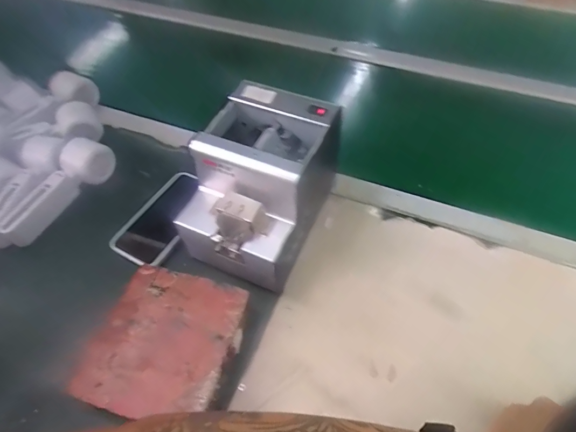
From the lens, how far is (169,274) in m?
0.43

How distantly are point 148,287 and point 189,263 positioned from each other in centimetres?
7.0

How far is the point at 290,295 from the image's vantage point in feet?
1.48

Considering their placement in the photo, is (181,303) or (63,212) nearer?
(181,303)

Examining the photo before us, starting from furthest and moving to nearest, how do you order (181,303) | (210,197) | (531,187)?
1. (531,187)
2. (210,197)
3. (181,303)

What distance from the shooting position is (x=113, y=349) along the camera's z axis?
374 mm

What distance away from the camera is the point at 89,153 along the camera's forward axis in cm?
51.1

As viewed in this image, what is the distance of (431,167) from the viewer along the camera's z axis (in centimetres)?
54.5

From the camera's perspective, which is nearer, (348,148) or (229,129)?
(229,129)

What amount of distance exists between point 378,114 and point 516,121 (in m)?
0.19

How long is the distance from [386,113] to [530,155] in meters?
0.22

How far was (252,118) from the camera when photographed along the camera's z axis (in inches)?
17.93

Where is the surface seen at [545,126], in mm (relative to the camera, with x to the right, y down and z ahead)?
(355, -124, 530)

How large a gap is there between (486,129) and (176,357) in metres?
0.49

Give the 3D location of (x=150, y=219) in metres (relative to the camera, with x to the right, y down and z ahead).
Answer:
(-0.190, 0.004, 0.529)

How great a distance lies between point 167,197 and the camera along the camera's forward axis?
1.763 feet

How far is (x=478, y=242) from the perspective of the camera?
0.47 m

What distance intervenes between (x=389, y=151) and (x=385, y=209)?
0.273 feet

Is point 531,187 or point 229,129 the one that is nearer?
point 229,129

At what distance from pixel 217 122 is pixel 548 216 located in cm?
49.6

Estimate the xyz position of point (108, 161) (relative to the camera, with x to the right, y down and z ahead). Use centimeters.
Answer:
(-24.8, -7.5, 53.1)

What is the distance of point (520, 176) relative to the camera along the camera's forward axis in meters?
0.56

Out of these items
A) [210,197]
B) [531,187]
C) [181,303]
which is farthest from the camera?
[531,187]
